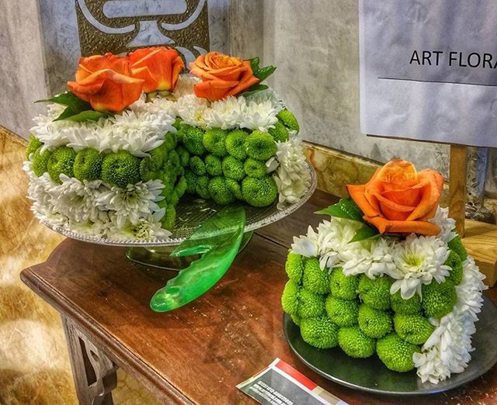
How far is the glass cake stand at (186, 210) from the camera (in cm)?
79.6
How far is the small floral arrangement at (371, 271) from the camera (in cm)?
54.2
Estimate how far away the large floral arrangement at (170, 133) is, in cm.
76.2
